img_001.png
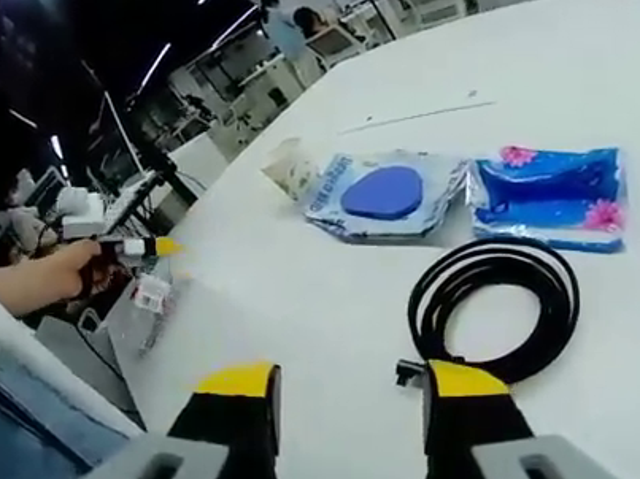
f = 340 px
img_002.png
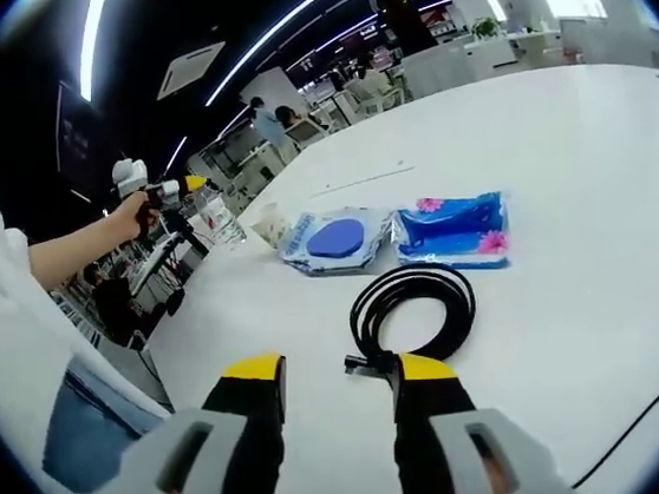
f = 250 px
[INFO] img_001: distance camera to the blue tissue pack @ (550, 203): 21.7 cm.
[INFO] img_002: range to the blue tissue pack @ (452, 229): 24.8 cm.
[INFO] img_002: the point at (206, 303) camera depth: 53.2 cm.
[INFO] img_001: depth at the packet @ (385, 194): 35.2 cm.
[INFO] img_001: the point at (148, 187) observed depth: 76.1 cm.
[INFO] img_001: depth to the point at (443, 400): 8.3 cm.
